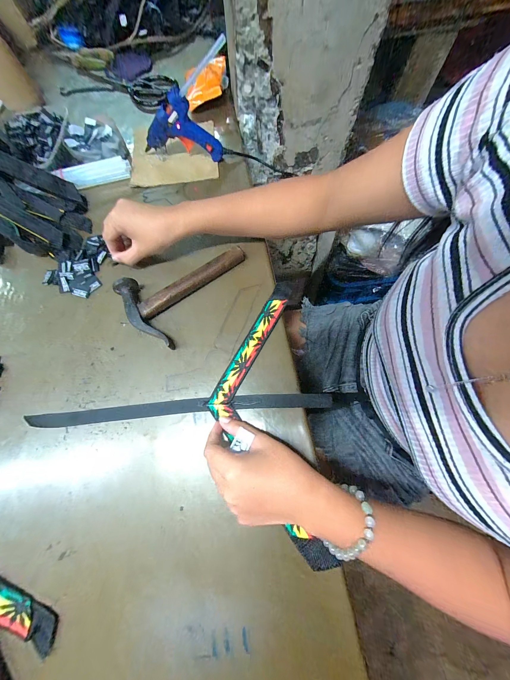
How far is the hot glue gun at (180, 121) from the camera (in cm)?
40.3
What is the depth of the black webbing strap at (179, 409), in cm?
29.1
